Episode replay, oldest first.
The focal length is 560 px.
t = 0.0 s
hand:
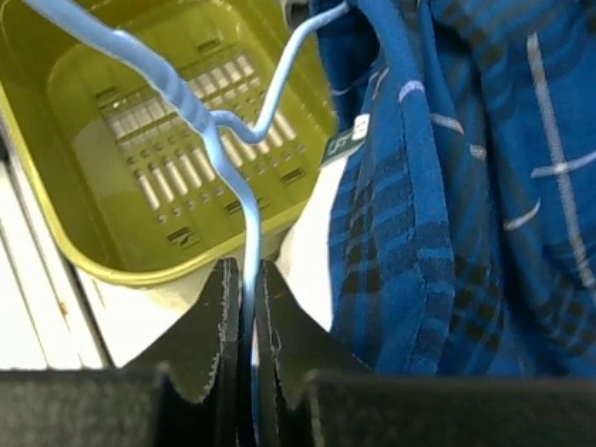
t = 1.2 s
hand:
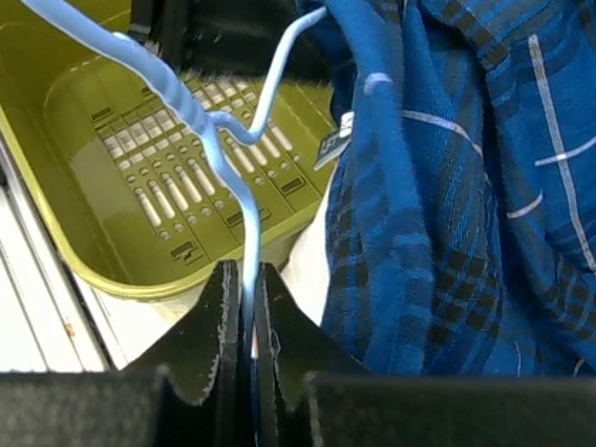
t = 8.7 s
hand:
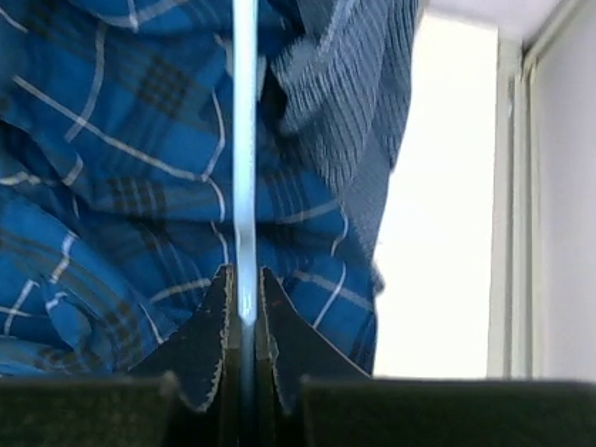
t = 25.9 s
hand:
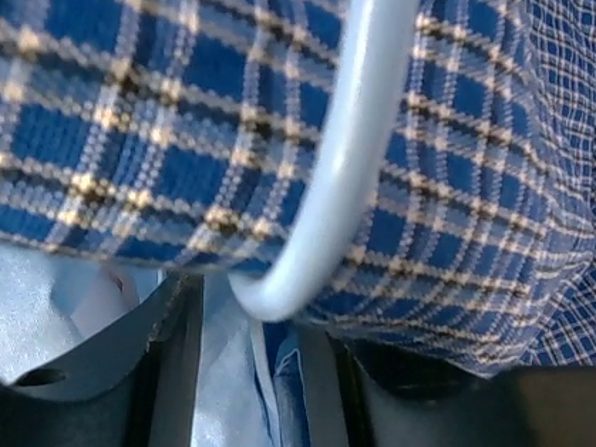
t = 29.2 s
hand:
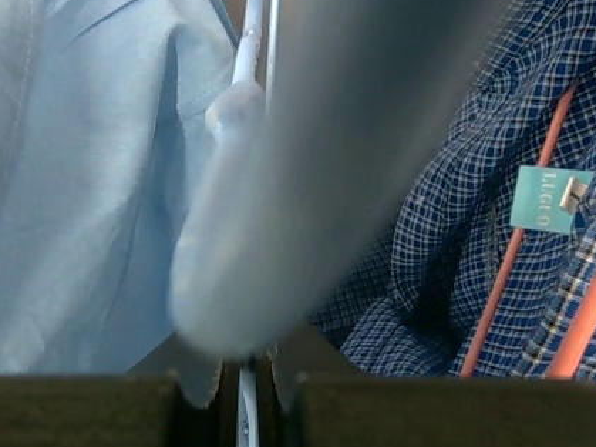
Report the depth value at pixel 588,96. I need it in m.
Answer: approx. 0.193 meters
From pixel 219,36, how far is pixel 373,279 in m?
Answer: approx. 0.158 meters
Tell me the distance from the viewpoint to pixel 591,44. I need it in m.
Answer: approx. 0.186 meters
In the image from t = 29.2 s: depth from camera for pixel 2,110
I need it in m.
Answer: approx. 0.150 meters
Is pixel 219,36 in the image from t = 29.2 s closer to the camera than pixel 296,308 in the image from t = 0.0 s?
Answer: nope
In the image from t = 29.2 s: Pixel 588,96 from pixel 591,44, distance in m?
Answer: approx. 0.017 meters
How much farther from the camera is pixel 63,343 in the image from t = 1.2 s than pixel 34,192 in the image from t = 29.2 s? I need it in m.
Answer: 0.343 meters
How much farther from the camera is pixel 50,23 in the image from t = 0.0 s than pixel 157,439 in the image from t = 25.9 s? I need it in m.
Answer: 0.496 meters
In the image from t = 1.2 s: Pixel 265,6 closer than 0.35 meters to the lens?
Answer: yep
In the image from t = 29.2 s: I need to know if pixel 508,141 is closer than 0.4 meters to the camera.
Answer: yep
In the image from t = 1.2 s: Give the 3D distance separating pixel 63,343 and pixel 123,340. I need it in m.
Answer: approx. 0.058 meters
